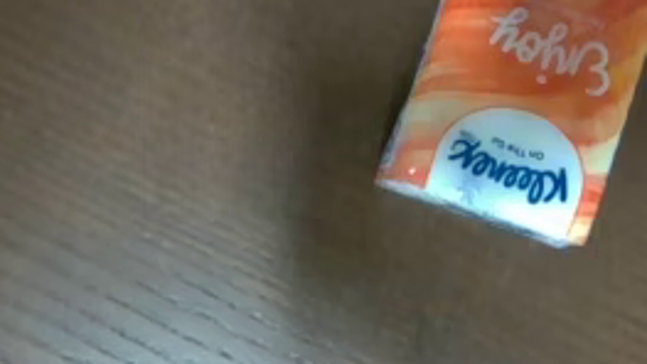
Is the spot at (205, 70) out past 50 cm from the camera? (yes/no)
no
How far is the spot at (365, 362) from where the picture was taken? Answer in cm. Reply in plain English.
The camera's distance to the spot at (365, 362) comes out to 21.1 cm.
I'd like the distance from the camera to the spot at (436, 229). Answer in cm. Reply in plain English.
From where the picture was taken, the spot at (436, 229) is about 21.3 cm away.
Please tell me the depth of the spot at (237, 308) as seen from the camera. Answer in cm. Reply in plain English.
The range from the camera to the spot at (237, 308) is 21.3 cm.
